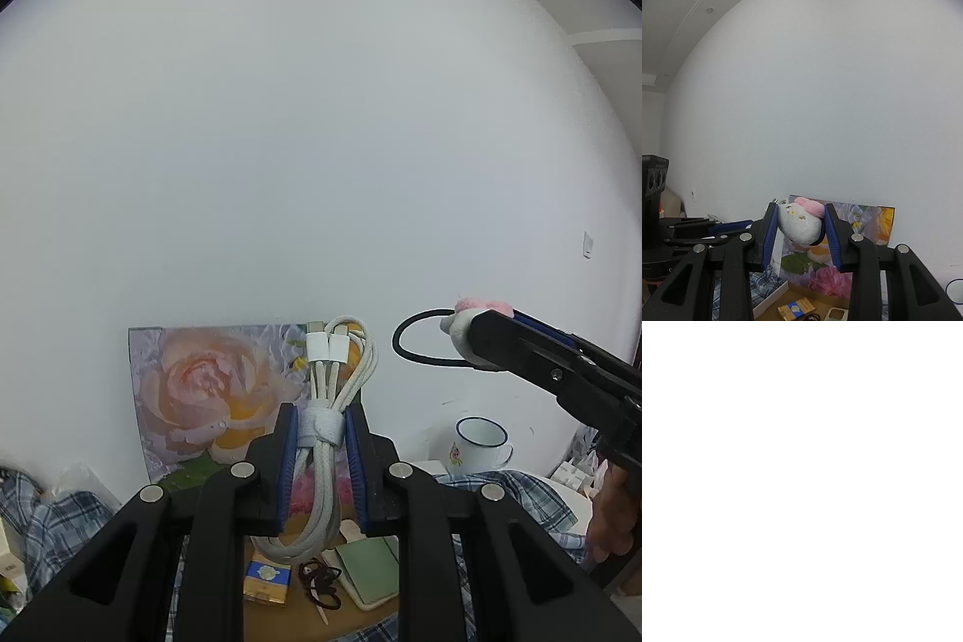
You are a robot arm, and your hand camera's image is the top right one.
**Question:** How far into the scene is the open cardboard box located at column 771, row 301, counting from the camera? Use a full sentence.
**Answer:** Looking through the camera, the open cardboard box located at column 771, row 301 is about 28.5 cm away.

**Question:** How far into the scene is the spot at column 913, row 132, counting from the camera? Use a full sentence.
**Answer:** Looking through the camera, the spot at column 913, row 132 is about 31.0 cm away.

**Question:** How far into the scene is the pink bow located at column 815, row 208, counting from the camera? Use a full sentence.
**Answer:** Looking through the camera, the pink bow located at column 815, row 208 is about 10.2 cm away.

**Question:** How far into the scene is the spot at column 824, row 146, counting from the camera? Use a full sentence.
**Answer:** Looking through the camera, the spot at column 824, row 146 is about 42.7 cm away.

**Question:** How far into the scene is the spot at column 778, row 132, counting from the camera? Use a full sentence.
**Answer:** Looking through the camera, the spot at column 778, row 132 is about 51.0 cm away.

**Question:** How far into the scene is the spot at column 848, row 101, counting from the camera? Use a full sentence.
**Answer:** Looking through the camera, the spot at column 848, row 101 is about 39.4 cm away.

